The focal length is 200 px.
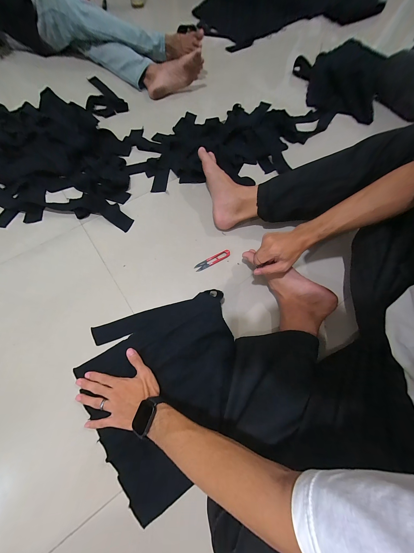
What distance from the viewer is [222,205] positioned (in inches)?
21.50

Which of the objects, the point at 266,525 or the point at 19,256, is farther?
the point at 19,256

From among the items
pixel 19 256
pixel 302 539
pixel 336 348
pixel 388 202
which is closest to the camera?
pixel 302 539

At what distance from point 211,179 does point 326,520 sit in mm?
622

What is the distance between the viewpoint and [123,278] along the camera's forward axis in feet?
1.720

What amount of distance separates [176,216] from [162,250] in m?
0.129

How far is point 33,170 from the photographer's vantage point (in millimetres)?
599

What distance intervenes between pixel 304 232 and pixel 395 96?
88.4cm

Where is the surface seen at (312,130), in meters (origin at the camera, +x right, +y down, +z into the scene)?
(0.423, -0.585, 0.793)

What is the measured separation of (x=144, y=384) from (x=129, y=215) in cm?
45.3

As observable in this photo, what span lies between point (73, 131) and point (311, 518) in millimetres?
1002

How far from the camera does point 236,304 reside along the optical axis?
1.651 ft

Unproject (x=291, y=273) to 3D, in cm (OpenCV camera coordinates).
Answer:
(20.6, -0.8, 48.4)

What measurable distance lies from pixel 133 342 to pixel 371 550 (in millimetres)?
427

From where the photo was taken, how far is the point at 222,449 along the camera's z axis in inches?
10.35

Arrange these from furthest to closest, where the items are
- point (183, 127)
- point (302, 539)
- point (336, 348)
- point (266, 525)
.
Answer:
point (183, 127) → point (336, 348) → point (266, 525) → point (302, 539)

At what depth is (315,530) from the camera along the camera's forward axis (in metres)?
0.171

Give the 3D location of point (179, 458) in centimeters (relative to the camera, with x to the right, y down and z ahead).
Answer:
(-3.9, 26.3, 28.6)

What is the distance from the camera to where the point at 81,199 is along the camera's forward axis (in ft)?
1.945

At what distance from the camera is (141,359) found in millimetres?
434

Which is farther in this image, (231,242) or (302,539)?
(231,242)

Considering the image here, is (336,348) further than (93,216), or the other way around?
(93,216)

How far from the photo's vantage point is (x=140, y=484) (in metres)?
0.376
